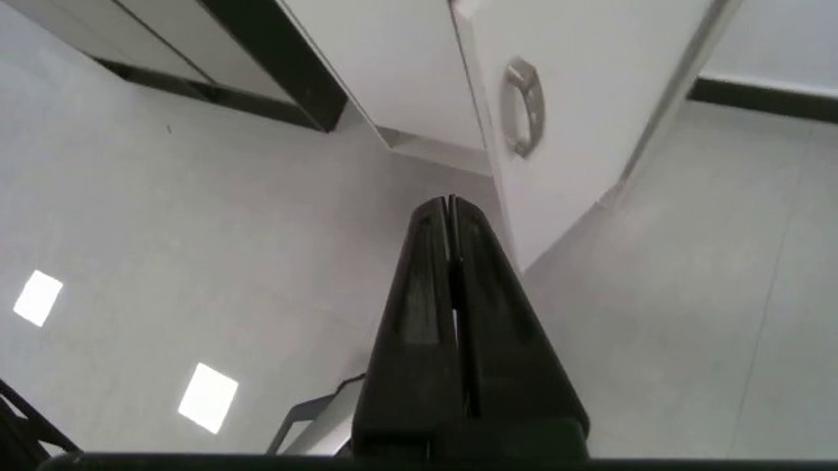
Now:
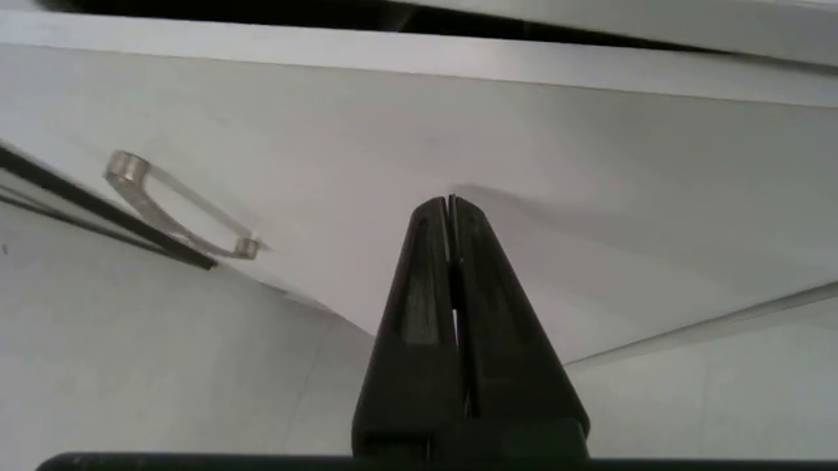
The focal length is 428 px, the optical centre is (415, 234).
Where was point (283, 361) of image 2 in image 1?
[396, 207]
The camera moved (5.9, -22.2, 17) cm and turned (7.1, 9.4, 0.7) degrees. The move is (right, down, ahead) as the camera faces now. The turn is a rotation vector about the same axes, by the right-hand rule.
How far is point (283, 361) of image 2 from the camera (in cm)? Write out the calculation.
In image 1: (396, 207)
Lens distortion: small
Corrected for the turn = (396, 207) rotated by (-7.1, -9.4, -0.7) degrees = (324, 261)
Shift in y = 261 - 361 = -100 px
Pixels from centre = 261 - 234 = 27 px
Depth = (focal length * move down - pixels from centre * move ahead) / shift = (428 * (-22.2) - 27 * 17) / (-100) = (-9501.6 - 459) / (-100) = -9960.6 / (-100) = 99.6 cm
